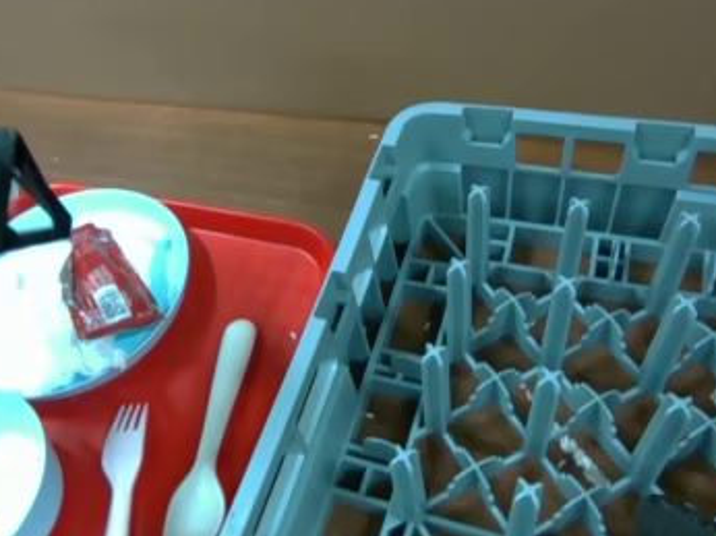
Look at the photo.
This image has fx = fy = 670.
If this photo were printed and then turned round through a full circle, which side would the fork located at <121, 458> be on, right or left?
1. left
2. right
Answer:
1. left
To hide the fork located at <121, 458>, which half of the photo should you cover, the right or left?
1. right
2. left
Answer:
2. left
